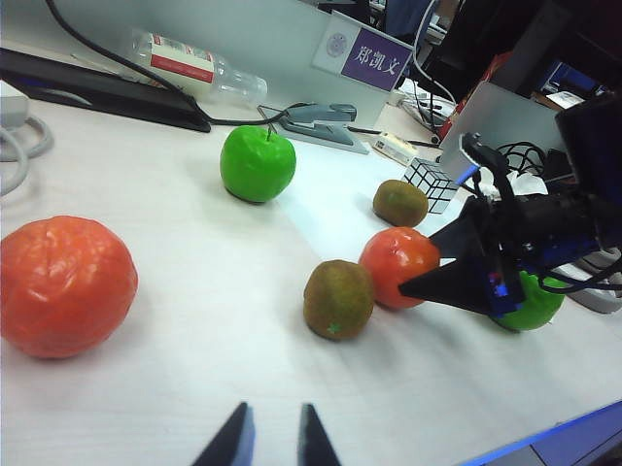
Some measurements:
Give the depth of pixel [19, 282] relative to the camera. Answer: Around 21.4 cm
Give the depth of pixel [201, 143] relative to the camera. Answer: Around 53.9 cm
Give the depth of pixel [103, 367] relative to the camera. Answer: Around 26.2 cm
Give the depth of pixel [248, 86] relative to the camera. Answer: Around 66.6 cm
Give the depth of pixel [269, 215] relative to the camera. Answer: Around 47.4 cm
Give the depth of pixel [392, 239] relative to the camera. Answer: Around 41.7 cm
